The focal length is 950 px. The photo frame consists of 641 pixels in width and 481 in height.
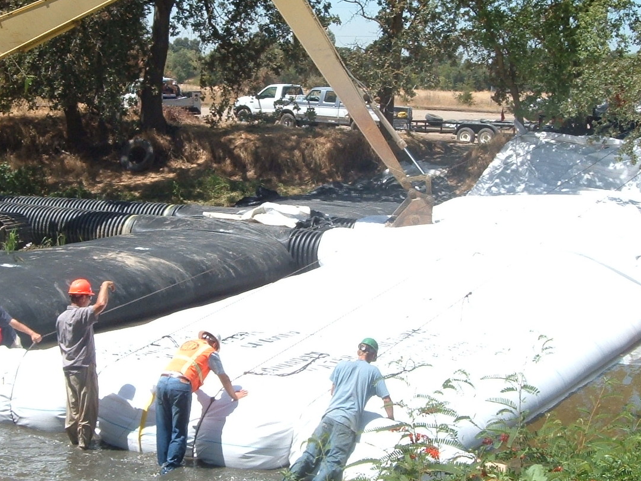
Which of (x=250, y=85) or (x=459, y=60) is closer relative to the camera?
(x=459, y=60)

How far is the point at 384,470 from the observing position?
477 cm

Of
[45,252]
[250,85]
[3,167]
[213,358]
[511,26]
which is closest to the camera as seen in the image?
[213,358]

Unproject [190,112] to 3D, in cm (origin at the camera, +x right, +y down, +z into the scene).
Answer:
(-409, -404, 2975)

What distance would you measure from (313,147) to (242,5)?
4.08 m

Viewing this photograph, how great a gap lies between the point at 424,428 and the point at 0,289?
5532mm

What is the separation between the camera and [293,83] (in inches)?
1671

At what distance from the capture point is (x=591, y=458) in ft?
16.1

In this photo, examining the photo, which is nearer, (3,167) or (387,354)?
(387,354)

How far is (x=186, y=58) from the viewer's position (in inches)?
2599

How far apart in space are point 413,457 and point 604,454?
949 mm

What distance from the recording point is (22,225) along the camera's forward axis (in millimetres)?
15026

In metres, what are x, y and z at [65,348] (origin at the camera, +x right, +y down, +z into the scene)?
(-1.97, 0.84, 7.25)

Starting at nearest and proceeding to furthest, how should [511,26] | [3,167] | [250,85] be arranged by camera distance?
[511,26] → [3,167] → [250,85]

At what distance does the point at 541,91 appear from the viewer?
18.2 metres

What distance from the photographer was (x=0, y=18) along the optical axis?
11619 mm

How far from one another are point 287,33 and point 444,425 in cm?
1781

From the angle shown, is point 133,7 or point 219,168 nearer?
point 133,7

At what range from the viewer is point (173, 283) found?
37.3 feet

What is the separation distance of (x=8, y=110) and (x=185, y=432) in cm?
1501

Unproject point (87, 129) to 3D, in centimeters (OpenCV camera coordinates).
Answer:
(-618, -295, 2484)

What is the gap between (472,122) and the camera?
28876 millimetres

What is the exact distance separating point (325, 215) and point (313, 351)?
22.7ft
